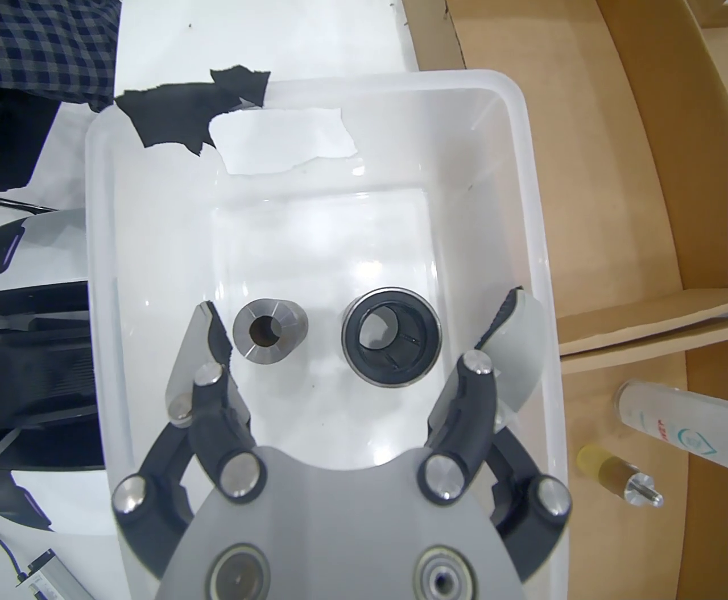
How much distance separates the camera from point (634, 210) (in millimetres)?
213

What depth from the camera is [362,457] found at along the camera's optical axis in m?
0.203

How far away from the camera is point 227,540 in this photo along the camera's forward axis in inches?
1.88

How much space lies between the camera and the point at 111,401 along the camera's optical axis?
115mm

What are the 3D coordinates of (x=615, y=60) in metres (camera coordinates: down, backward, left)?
(-0.214, -0.220, -0.246)

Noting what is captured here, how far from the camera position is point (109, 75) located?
311mm

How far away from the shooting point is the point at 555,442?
0.355 feet

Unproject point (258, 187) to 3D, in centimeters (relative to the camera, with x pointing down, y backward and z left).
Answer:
(-7.4, -19.8, 6.9)

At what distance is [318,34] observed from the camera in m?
0.221

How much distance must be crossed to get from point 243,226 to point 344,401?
0.154 meters

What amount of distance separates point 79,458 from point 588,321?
0.727 metres

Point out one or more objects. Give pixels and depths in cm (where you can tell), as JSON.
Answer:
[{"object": "steel collet", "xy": [269, 333], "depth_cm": 16.1}, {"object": "clear bin", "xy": [532, 187]}, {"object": "black-ringed bearing", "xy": [391, 340]}]

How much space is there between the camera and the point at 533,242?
0.112 metres

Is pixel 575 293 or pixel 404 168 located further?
pixel 575 293

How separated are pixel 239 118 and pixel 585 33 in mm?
330

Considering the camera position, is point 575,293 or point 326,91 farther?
point 575,293

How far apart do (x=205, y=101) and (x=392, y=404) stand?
21.1 cm

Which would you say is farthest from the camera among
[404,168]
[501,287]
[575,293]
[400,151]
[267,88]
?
[575,293]
